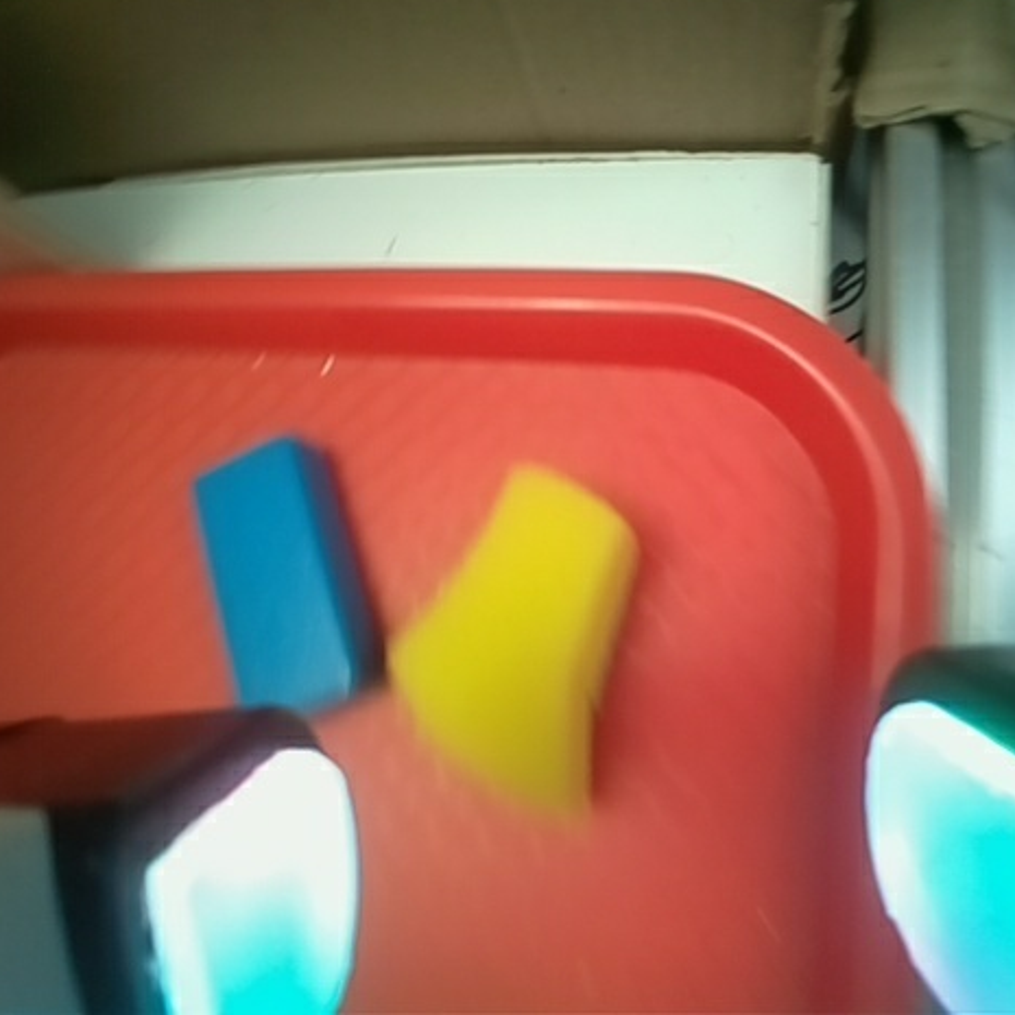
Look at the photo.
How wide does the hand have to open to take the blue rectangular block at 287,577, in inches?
Maybe 1.2 inches.
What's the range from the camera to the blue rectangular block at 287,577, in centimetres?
It's roughly 15.9 centimetres from the lens.
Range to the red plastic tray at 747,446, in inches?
About 6.4 inches from the camera.
